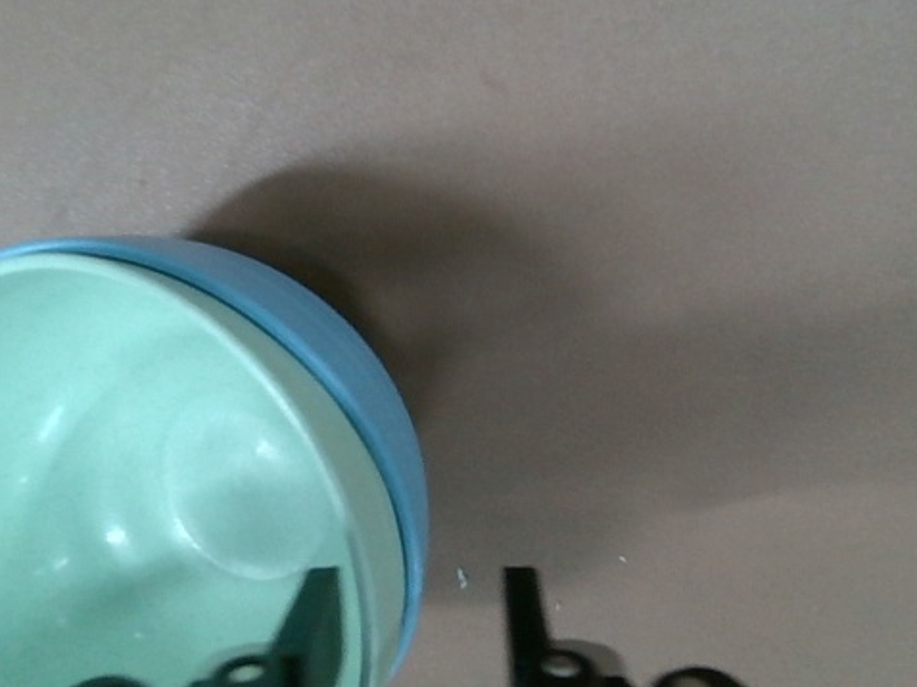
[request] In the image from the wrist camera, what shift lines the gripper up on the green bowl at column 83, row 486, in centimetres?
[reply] It needs 9.1cm left and 1.7cm up.
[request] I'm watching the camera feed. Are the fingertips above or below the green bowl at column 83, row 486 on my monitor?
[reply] The fingertips appear below the green bowl at column 83, row 486 in the photo.
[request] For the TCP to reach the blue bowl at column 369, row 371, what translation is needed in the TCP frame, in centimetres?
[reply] 1.1cm left, 5.2cm up and 0.5cm forward in the gripper frame.
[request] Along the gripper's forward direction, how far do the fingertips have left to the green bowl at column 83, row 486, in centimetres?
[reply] I'd say 3.4cm.
